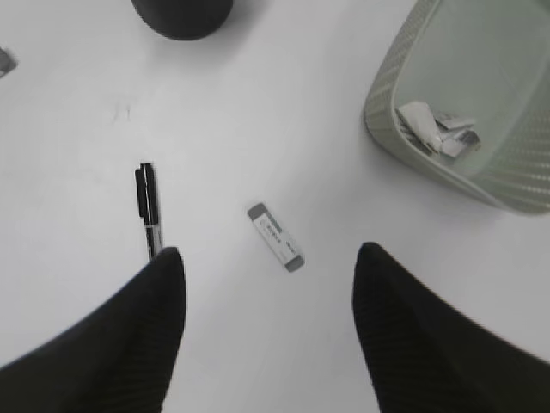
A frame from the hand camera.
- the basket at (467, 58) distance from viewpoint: 34.4 centimeters.
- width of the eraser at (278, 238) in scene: 1.7 centimeters.
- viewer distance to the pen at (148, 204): 31.9 centimeters.
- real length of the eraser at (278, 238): 6.3 centimeters.
